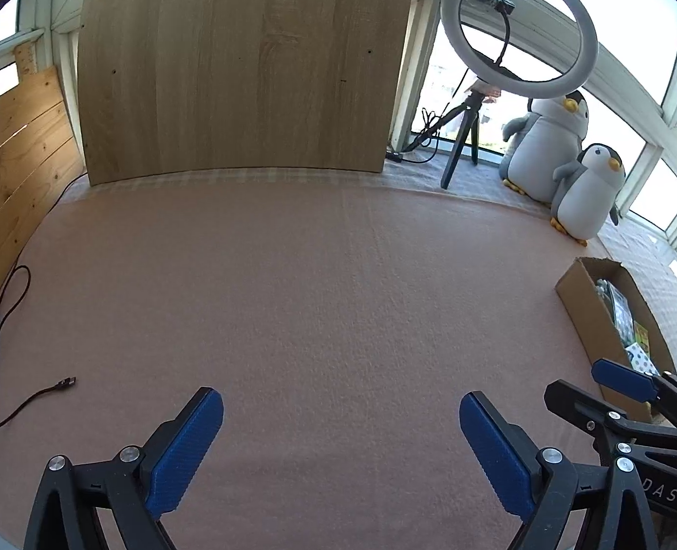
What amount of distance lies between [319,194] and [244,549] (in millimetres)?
424

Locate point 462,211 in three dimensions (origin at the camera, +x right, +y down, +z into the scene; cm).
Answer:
(19.9, -10.6, 44.9)

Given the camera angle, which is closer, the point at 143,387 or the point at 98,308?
the point at 143,387

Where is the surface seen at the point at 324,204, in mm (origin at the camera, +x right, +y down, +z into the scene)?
(-20, -98, 408)

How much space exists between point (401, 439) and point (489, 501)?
4.01 inches

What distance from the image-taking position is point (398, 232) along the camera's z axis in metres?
0.387

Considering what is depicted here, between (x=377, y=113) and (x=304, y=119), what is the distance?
11.3cm

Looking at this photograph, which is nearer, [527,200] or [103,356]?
[103,356]

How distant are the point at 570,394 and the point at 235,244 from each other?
345 mm

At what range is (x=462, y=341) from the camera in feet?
0.933

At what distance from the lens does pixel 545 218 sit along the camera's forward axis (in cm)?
50.4

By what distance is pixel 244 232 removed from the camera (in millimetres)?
354

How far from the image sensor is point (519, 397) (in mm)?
245

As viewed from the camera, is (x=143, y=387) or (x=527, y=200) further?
(x=527, y=200)

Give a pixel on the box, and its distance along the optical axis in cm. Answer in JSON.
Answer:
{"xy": [589, 312], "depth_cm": 29.1}

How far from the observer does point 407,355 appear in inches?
10.50

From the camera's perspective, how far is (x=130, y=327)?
247mm

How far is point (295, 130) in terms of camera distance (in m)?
0.433
